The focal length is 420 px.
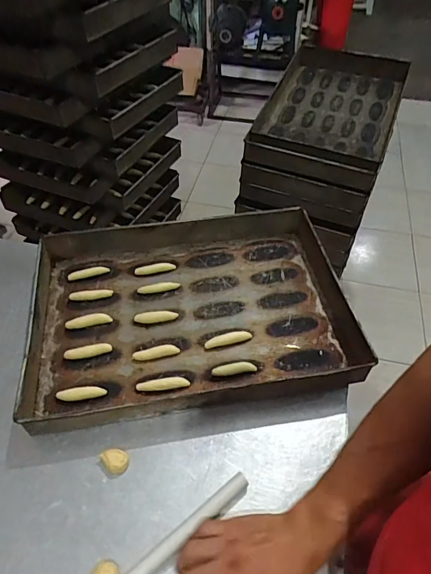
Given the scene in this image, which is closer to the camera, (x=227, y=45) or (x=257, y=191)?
(x=257, y=191)

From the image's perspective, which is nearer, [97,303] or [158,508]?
[158,508]

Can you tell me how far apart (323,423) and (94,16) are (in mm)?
882

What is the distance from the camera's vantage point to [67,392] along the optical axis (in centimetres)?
60.9

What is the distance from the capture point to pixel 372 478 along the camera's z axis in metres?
0.421

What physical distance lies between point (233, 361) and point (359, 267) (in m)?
1.468

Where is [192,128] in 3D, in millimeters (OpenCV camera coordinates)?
(-144, -992, 2602)

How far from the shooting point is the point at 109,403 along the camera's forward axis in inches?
24.06

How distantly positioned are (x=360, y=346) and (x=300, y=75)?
3.355ft

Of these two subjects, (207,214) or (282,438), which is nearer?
(282,438)

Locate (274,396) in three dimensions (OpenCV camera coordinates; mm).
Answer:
(88, 164, 623)

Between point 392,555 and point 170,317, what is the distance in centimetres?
46.8

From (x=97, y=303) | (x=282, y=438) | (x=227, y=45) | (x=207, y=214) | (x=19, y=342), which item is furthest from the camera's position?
(x=227, y=45)

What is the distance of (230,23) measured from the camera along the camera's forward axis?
2.507 m

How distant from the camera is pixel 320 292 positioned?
744mm

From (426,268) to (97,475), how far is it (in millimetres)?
1855

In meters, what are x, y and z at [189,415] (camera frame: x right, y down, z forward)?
(-0.038, 0.187, 0.604)

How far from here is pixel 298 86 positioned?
4.314 feet

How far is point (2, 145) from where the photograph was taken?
1108mm

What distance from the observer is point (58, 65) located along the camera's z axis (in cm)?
92.2

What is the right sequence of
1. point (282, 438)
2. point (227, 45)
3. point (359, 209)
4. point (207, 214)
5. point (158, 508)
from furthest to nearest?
point (227, 45), point (207, 214), point (359, 209), point (282, 438), point (158, 508)

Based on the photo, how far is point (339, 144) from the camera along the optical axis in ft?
3.840

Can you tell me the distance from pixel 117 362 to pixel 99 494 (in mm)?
191
